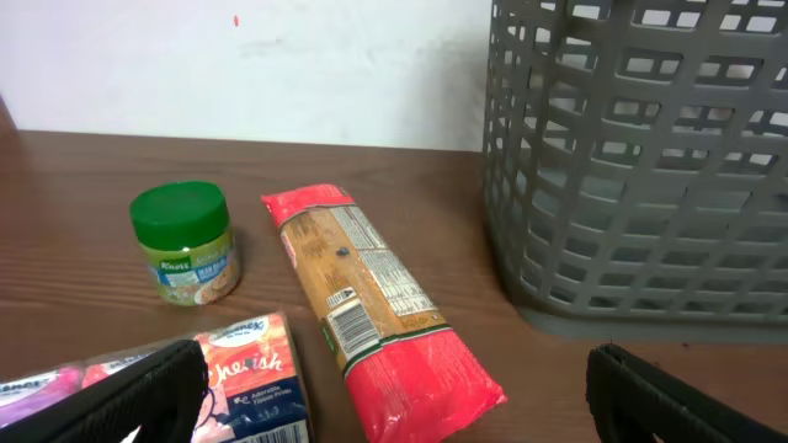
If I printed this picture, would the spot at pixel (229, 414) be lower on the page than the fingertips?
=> Yes.
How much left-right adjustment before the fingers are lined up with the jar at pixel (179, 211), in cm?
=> I'd say 15.9 cm left.
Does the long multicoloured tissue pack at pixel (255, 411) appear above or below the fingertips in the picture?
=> In the picture, the long multicoloured tissue pack at pixel (255, 411) is below the fingertips.
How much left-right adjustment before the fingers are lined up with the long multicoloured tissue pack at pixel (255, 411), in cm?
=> I'd say 7.0 cm left.
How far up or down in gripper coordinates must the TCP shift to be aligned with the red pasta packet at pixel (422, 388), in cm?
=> Go 12.2 cm down.
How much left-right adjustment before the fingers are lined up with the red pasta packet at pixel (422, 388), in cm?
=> I'd say 1.6 cm right.
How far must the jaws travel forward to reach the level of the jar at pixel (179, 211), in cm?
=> It's 19.3 cm.
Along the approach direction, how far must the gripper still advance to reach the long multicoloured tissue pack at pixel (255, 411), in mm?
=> About 67 mm.
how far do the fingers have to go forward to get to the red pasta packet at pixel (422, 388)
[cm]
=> 10.0 cm in the pointing direction.
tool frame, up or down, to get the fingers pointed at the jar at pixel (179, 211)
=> Move the gripper down.
